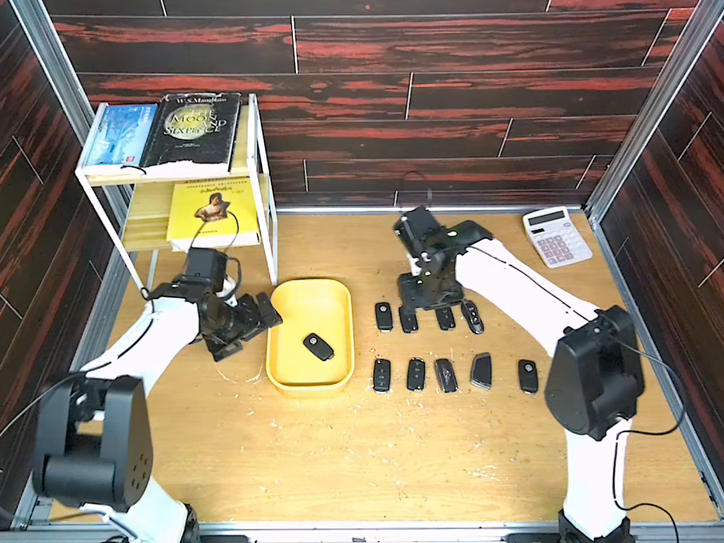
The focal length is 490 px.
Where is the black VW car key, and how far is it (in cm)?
(317, 345), 98.4 cm
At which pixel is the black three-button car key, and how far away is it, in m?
(417, 368), 0.951 m
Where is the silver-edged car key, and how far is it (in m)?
(447, 380), 0.931 m
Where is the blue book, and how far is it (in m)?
(123, 137), 0.870 m
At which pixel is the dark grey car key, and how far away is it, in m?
(481, 364), 0.960 m
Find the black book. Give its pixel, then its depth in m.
(186, 127), 0.880 m
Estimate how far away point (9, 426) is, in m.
0.432
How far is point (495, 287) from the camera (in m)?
0.609
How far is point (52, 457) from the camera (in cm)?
45.8
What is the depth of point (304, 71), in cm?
95.4
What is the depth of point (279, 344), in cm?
99.3
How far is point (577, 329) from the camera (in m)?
0.530
